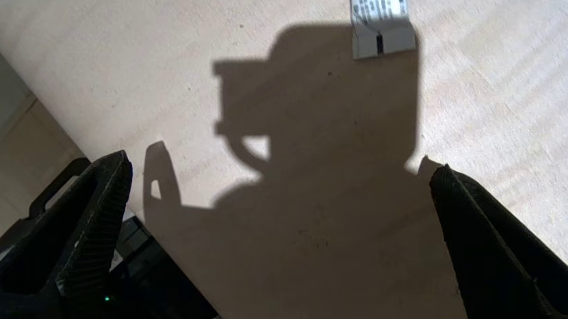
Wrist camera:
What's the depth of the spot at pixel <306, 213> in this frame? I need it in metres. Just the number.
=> 0.15
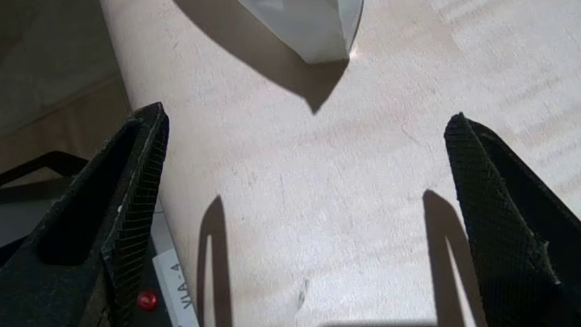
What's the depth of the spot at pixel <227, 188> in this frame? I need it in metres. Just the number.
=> 0.19
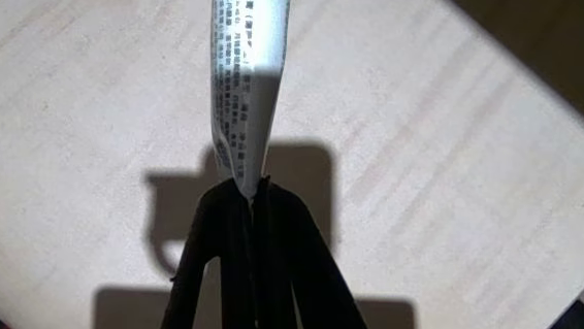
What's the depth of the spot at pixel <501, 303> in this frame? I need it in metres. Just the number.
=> 0.26
